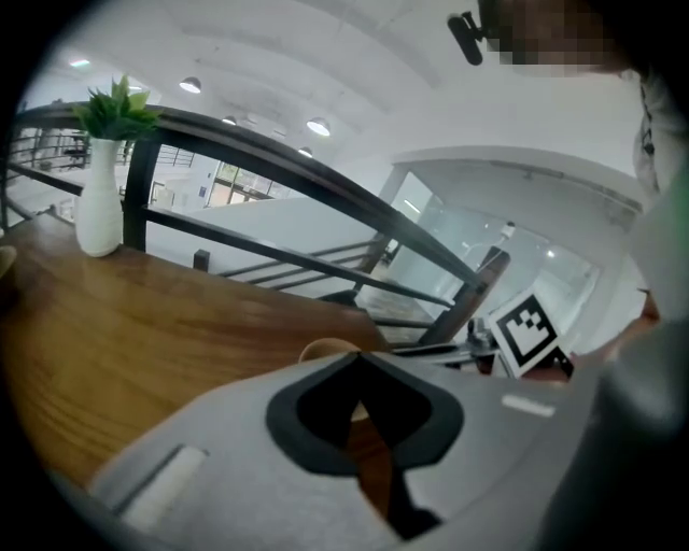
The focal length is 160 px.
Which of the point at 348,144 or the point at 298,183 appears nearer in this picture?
the point at 298,183

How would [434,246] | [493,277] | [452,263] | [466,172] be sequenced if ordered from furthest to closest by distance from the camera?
[466,172] → [493,277] → [452,263] → [434,246]

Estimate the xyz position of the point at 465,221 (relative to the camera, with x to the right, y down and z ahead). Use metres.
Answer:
(2.473, -1.131, 3.100)

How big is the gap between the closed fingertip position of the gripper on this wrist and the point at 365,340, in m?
0.254

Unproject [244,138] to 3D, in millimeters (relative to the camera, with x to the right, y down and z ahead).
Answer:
(-215, -266, 232)

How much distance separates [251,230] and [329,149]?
571.6cm

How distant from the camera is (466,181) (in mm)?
2909

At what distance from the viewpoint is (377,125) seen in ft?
10.448

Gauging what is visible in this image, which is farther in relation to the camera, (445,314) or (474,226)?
(474,226)

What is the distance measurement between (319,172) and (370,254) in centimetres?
198.6

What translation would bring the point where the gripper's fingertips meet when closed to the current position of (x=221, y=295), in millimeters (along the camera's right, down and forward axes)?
(-243, -12, 131)

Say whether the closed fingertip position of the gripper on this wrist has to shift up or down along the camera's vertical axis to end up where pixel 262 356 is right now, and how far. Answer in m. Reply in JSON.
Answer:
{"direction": "down", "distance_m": 0.064}

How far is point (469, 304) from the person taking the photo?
3.331 feet

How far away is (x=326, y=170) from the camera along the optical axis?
0.329 m

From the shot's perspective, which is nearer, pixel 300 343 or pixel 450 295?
pixel 300 343

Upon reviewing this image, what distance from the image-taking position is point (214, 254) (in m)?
1.569

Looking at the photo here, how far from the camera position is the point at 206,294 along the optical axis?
0.222m

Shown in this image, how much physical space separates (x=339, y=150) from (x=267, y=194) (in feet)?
12.285

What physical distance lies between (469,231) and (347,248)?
108.76 inches

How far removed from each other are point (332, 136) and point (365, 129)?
5.432ft

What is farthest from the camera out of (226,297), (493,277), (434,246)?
(493,277)

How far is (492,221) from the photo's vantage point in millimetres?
2586

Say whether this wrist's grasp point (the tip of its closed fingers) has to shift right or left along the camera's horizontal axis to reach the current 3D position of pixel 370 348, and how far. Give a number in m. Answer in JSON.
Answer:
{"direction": "right", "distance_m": 0.029}

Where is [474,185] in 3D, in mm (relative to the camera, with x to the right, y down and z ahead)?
(2615, -1884, 2807)

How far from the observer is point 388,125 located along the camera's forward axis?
2.740 meters

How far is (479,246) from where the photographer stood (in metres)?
2.757

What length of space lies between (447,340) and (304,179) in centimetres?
140.1
